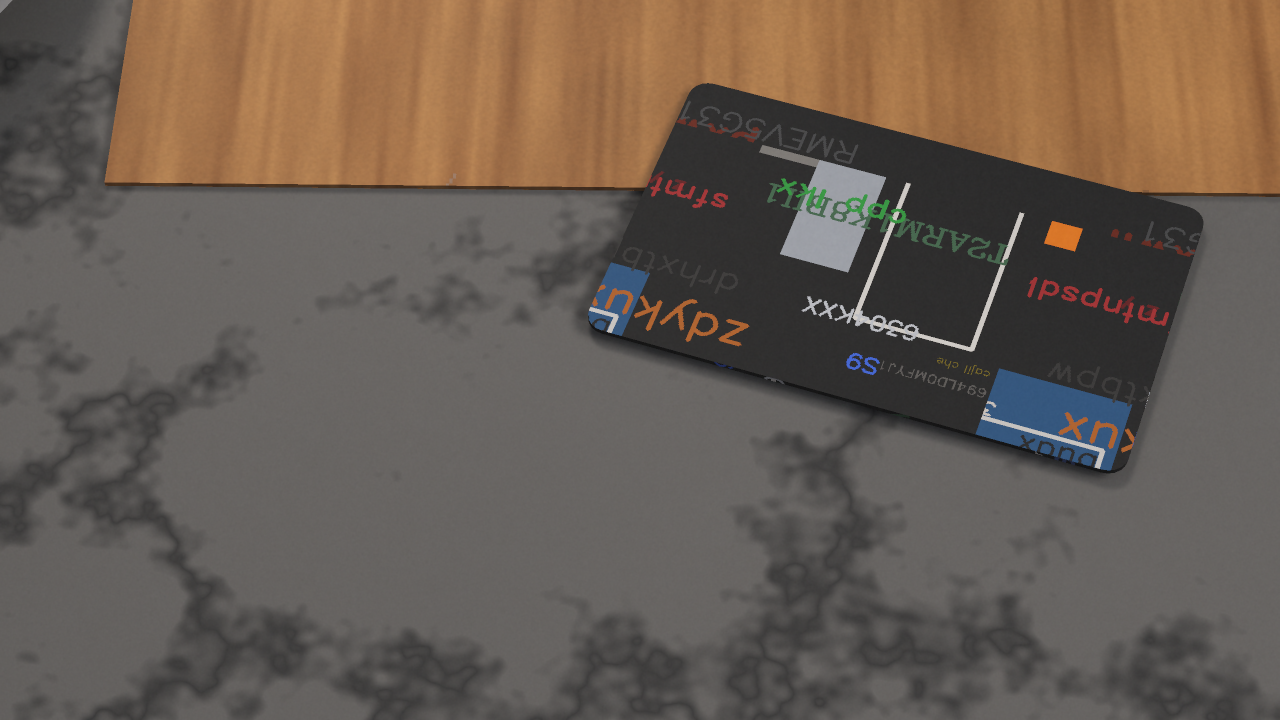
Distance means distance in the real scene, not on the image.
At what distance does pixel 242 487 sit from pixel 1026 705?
121 millimetres

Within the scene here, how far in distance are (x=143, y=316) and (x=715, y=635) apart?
0.349 feet

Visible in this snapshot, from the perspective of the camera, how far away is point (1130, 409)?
1.581 ft

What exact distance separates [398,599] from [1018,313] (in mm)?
107

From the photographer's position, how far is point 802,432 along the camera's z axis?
0.482 metres

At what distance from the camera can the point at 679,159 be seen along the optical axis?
1.682ft

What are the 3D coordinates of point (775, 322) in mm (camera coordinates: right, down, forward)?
(21, -6, 493)

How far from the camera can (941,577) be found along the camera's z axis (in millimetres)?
466

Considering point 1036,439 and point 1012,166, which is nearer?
point 1036,439

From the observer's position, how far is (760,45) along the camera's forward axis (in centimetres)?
52.9

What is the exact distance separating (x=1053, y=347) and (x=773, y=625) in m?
0.066

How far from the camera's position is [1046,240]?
502 mm

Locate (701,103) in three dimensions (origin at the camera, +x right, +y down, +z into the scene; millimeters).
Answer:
(10, -42, 520)

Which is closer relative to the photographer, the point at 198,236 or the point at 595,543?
the point at 595,543

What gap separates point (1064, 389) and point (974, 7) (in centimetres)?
8.1

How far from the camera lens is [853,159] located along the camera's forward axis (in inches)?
20.17

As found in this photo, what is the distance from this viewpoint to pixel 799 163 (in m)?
0.512

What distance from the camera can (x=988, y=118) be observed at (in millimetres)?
518

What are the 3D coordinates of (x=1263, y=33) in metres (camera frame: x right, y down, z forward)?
(0.104, -0.054, 0.529)

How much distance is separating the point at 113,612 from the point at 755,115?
0.134m
